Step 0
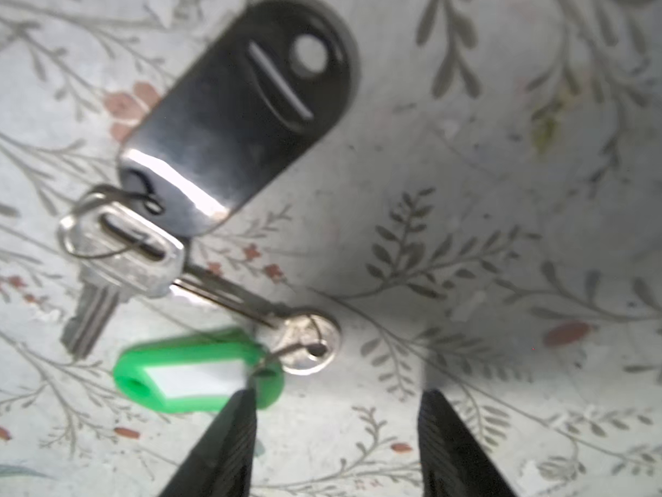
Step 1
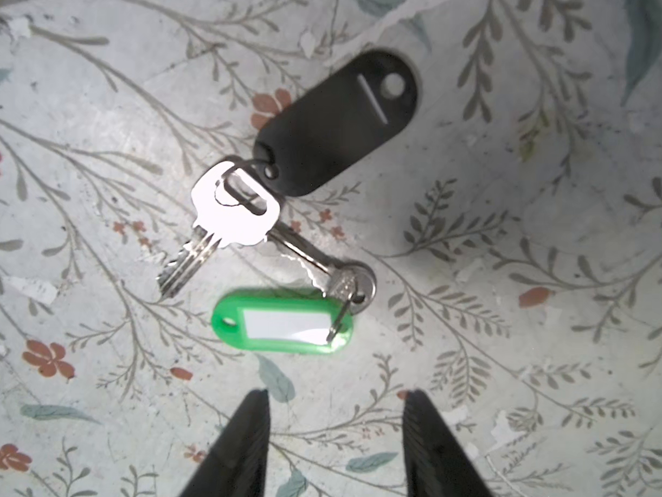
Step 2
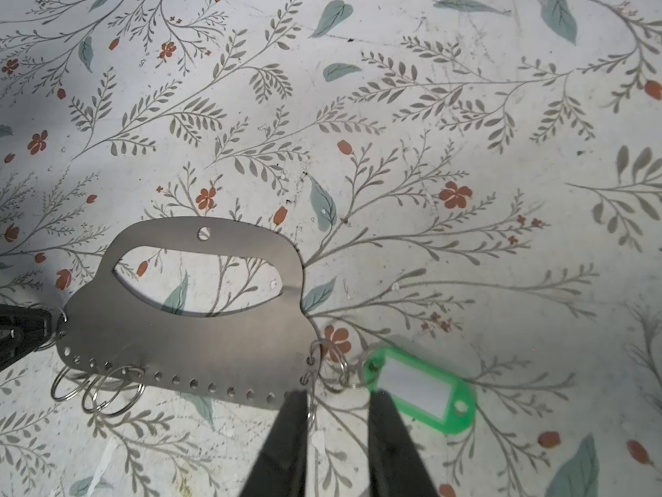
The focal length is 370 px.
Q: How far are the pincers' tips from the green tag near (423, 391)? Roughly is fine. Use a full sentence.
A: Distance from the claw tips to the green tag near (423, 391) is estimated at 78 mm.
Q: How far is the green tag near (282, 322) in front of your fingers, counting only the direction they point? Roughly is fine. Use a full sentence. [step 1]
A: Only counting the approach direction, the green tag near (282, 322) is forward of the fingertip plane by 31 mm.
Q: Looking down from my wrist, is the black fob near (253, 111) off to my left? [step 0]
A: Yes.
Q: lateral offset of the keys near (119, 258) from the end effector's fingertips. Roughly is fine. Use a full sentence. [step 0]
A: Measured sideways from the fingers, the position of the keys near (119, 258) is 46 mm to the left.
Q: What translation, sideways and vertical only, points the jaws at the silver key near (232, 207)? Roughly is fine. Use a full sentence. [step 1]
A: To line the gripper up with the silver key near (232, 207), it should move 30 mm to the left and 37 mm up.
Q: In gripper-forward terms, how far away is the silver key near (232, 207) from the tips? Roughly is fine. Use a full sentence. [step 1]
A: Ignoring sideways offset, the silver key near (232, 207) is ahead of the fingertips along the tool axis by 35 mm.
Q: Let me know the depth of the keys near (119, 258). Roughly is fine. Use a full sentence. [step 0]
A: In camera coordinates, the keys near (119, 258) have a depth of 79 mm.
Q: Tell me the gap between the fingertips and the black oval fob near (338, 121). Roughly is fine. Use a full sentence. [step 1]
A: The Euclidean distance from the gripper fingertips to the black oval fob near (338, 121) is 71 mm.
